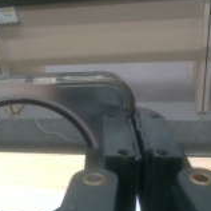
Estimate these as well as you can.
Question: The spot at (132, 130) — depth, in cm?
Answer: roughly 9.8 centimeters

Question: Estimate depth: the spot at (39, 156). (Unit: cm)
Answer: roughly 48.3 centimeters

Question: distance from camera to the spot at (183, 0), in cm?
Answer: roughly 143.3 centimeters

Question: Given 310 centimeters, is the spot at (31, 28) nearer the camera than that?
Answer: yes

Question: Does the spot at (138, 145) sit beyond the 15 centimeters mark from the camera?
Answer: no

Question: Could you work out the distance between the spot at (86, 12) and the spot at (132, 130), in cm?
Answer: roughly 151.7 centimeters

